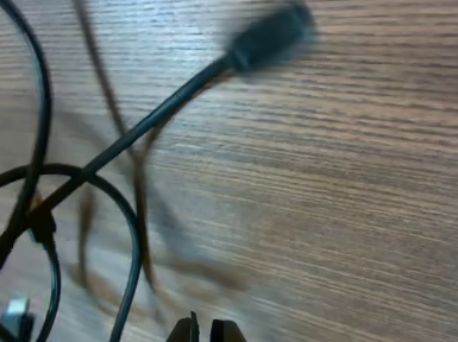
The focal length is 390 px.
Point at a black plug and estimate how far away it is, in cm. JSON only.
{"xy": [267, 43], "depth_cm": 14.7}
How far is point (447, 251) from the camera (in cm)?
13.9
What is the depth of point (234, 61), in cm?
15.5
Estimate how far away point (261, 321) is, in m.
0.187
